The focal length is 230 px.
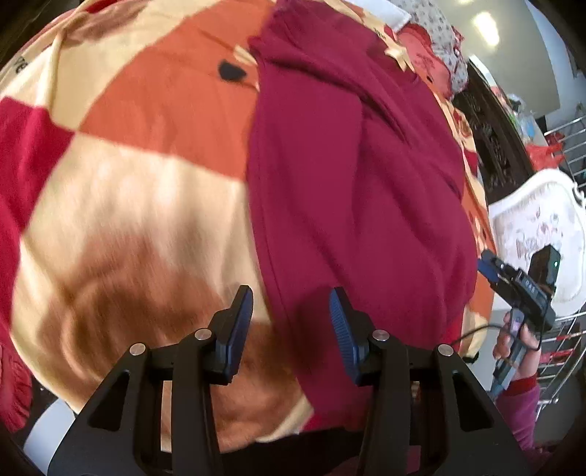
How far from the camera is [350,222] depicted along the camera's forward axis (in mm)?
172

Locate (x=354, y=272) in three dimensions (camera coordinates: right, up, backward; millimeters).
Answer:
(50, -26, -165)

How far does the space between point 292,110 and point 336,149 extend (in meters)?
0.05

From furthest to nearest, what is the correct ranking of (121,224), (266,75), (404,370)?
(266,75), (121,224), (404,370)

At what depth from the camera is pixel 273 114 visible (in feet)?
0.52

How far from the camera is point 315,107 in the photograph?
17.1cm

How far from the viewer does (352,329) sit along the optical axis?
0.08 m

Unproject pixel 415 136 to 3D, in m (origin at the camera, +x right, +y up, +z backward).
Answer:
(0.163, 0.131, -0.233)

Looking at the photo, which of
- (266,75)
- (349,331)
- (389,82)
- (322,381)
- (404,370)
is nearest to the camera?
(404,370)

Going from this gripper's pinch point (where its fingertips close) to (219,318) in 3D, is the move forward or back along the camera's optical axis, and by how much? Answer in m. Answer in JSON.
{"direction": "back", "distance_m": 0.041}

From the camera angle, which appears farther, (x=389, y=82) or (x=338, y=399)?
(x=389, y=82)

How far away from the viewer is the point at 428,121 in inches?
11.48

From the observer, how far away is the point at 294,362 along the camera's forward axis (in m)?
0.14

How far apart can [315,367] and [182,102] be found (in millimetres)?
221

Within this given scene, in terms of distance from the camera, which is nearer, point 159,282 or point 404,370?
point 404,370

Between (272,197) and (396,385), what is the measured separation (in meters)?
0.13

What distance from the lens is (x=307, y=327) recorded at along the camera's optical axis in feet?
0.47

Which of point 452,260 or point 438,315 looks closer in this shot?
point 438,315

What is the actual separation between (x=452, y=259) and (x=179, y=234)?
280 millimetres

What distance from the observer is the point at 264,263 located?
141 mm

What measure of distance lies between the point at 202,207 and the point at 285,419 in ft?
0.54

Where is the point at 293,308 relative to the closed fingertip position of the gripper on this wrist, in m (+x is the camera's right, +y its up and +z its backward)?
(0.003, -0.011, -0.011)

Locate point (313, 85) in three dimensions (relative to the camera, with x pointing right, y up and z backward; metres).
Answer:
(0.023, 0.144, -0.175)

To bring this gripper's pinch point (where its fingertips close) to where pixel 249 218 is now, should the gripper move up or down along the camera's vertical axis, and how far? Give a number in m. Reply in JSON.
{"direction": "up", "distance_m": 0.048}

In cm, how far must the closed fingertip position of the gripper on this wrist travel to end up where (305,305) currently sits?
2.0

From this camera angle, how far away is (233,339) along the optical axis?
7.8 centimetres

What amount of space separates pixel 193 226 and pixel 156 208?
0.086ft
